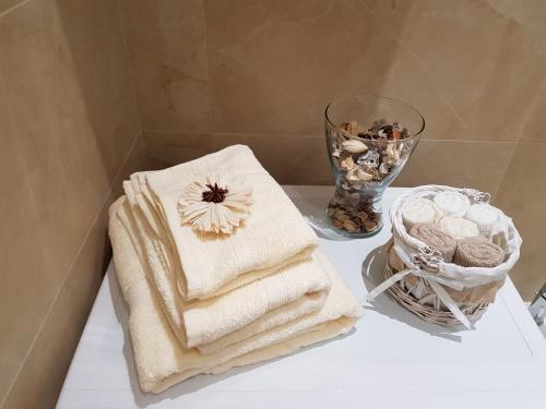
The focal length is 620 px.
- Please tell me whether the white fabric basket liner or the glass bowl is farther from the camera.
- The more distant is the glass bowl.
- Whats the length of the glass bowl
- Around 24.5cm long.
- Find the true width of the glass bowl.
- Something like 13.6cm.
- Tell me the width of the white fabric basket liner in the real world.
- The white fabric basket liner: about 18.2cm.
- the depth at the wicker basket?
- I'd estimate 87.7cm.
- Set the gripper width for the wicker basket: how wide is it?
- Around 20.0cm across.
